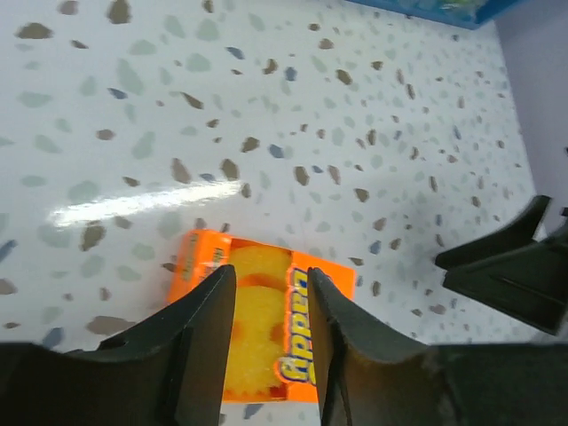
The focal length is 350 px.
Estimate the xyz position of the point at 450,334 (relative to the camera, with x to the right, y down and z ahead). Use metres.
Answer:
(0.194, 0.143, 0.414)

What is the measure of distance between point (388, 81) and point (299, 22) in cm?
13.0

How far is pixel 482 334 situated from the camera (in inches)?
17.76

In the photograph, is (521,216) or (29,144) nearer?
(29,144)

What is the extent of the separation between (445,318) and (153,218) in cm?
35.2

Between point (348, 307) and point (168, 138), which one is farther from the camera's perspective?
point (168, 138)

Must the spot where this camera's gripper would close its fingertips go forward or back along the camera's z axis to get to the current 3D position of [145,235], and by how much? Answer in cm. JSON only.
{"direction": "forward", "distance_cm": 9.1}

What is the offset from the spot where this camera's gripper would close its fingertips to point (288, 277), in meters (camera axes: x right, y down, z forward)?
(0.008, 0.020, 0.103)

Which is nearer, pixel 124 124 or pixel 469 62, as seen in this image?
pixel 124 124

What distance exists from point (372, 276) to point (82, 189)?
267 mm

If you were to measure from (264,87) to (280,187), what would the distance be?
3.61 inches

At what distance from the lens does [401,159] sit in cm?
40.5

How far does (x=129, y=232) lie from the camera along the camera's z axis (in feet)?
0.77

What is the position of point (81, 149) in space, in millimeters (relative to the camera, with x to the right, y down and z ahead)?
(-136, -43, 223)

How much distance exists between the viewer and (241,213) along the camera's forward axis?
0.28 m

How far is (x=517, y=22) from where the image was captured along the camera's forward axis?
23.45 inches

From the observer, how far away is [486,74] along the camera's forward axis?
1.818ft

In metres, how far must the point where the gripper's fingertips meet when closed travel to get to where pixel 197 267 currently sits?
0.08

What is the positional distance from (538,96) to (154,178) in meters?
0.66

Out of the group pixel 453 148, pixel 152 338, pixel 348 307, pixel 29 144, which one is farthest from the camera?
pixel 453 148

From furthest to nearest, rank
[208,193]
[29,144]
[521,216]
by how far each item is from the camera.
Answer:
[521,216], [208,193], [29,144]

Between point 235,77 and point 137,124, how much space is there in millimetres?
96

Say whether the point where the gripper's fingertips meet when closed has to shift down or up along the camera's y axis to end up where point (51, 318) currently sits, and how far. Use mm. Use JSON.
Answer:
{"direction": "down", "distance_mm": 37}

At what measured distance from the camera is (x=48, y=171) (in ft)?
0.70

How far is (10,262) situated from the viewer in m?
0.20

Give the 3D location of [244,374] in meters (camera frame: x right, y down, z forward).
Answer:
(-0.030, 0.105, 0.227)

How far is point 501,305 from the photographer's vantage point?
0.26 meters
